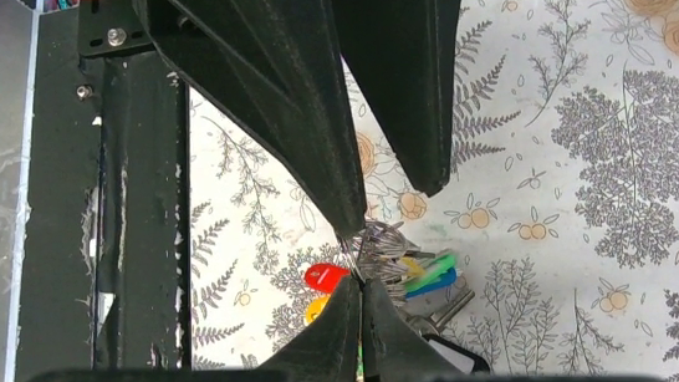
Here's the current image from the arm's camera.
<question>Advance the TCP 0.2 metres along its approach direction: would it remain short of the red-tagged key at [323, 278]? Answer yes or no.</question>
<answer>No</answer>
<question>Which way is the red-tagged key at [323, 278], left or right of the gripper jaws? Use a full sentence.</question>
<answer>With respect to the fingers, the red-tagged key at [323, 278] is located on the left.</answer>
